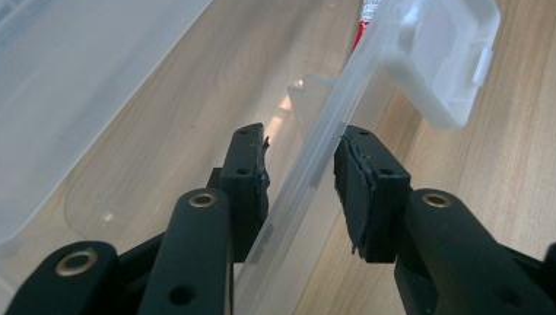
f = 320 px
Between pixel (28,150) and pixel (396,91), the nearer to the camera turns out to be pixel (396,91).
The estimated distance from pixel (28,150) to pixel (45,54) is 9 centimetres.
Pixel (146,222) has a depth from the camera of 20 centimetres.
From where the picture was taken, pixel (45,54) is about 28 centimetres away.
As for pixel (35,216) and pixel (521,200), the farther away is pixel (35,216).
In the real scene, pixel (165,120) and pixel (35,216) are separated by 11 centimetres, point to point.
